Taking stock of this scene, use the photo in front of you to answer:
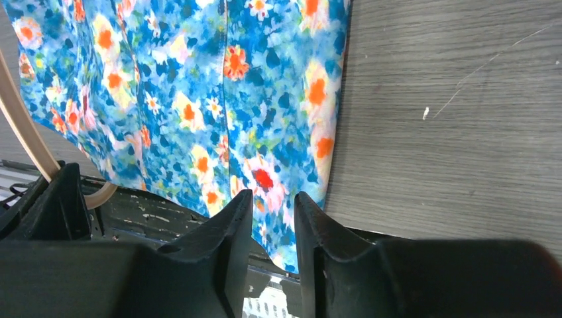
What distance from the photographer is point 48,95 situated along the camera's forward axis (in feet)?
1.14

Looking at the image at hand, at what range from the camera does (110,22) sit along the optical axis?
266mm

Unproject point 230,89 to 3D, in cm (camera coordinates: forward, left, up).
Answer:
(23.3, 3.8, 5.9)

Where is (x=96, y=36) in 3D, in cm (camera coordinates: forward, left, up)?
(27.9, 17.8, 12.4)

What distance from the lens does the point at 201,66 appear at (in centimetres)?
23.5

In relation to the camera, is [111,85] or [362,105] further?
[111,85]

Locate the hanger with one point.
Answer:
[18,126]

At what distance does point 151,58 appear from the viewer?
0.25 meters

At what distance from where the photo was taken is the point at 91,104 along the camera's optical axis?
30.6cm

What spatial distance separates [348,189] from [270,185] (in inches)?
2.60

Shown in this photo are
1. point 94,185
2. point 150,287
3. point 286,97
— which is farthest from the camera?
point 94,185

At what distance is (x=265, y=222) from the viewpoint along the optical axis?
263mm

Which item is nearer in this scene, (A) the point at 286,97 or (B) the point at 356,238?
(B) the point at 356,238

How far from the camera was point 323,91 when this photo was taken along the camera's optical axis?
20.4cm

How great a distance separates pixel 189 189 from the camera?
0.30 m

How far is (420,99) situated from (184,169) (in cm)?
22.1

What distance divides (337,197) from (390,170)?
0.158 feet

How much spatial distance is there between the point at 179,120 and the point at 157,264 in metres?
0.24
